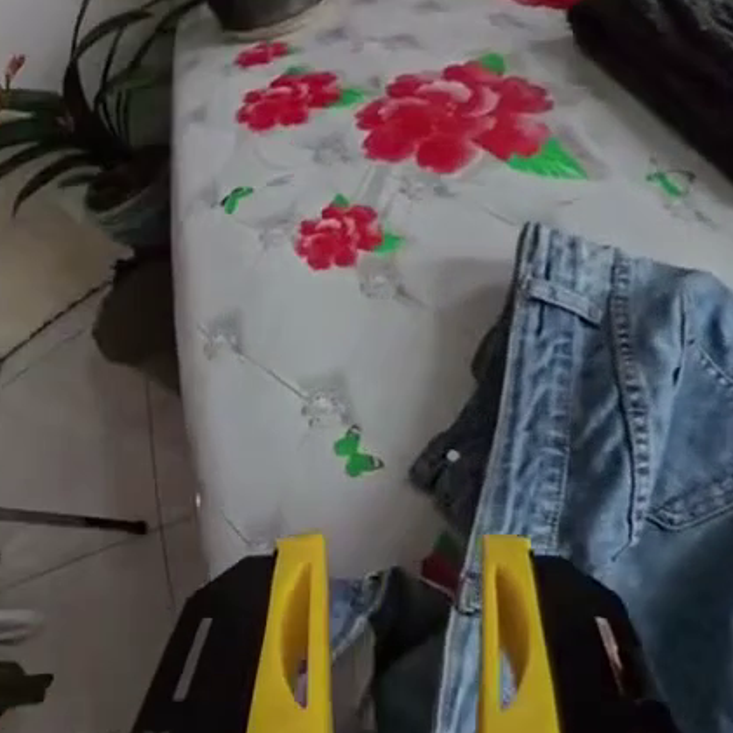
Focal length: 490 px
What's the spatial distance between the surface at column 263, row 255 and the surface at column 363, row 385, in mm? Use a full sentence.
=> The Euclidean distance from the surface at column 263, row 255 to the surface at column 363, row 385 measures 171 millimeters.
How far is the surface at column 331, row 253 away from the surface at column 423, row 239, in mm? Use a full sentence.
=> The straight-line distance between the surface at column 331, row 253 and the surface at column 423, row 239 is 77 millimeters.
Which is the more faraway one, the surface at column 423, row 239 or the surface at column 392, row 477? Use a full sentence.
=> Of the surface at column 423, row 239 and the surface at column 392, row 477, the one with the larger depth is the surface at column 423, row 239.
